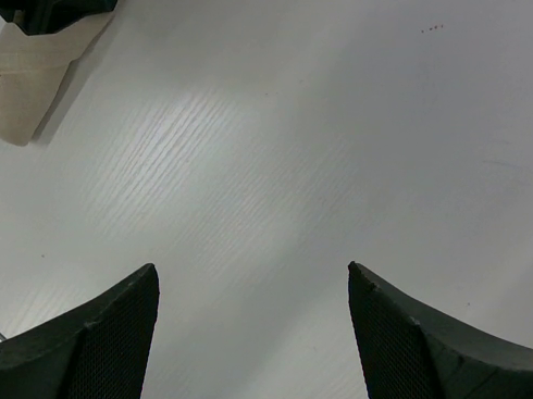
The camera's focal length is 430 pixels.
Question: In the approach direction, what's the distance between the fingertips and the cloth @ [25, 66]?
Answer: Estimated 7.9 inches.

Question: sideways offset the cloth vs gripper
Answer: Around 6.5 inches left.

